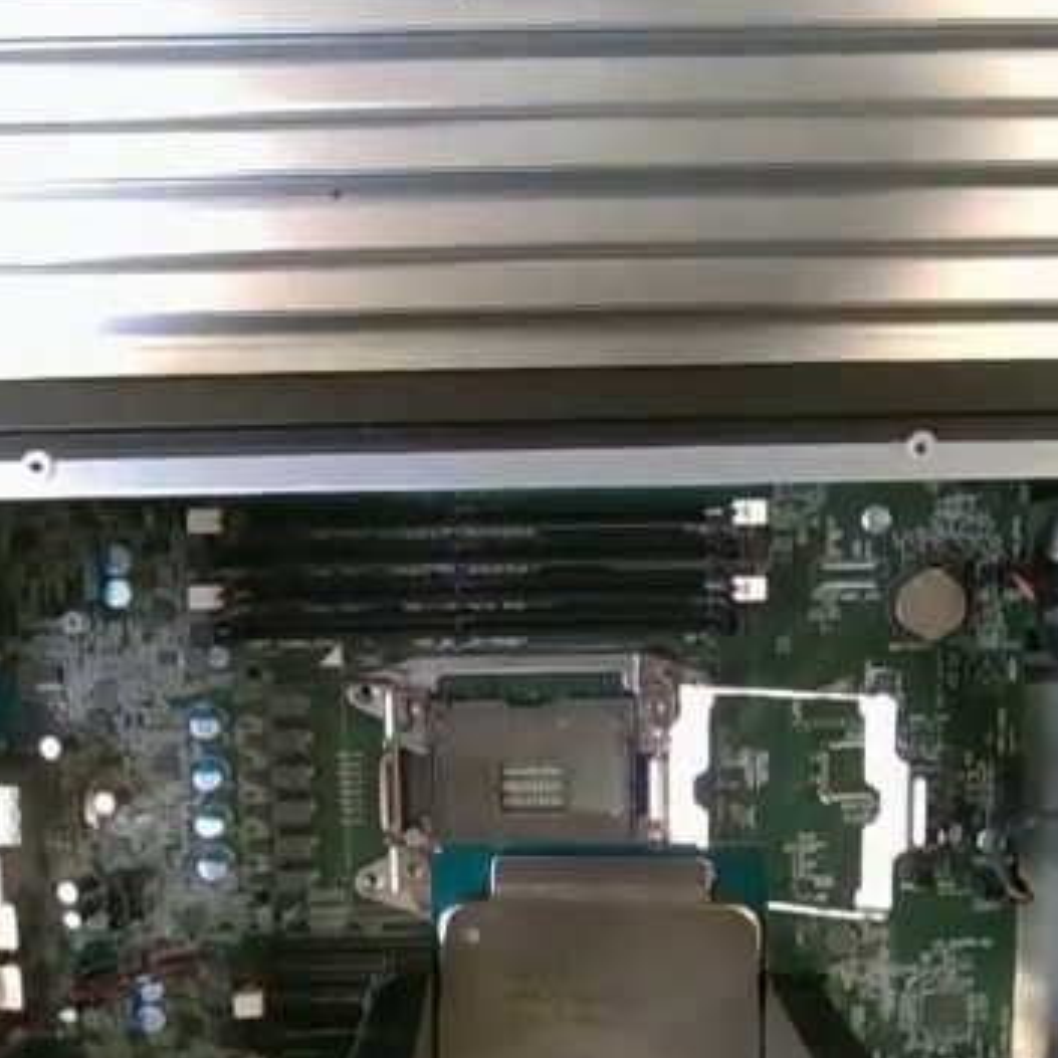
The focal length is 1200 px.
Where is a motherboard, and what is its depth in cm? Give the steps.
Location: (251, 703)
Edges: (28, 816), (1019, 788)
Size in pixels = √((1019 − 28)² + (816 − 788)²) = 991 px
True size ≈ 28.5 cm
Distance = focal length × true size / size in pixels = 1200 × 28.5 / 991 = 34.5 cm
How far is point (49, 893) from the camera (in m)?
0.343
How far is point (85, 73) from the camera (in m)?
0.345
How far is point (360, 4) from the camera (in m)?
0.344
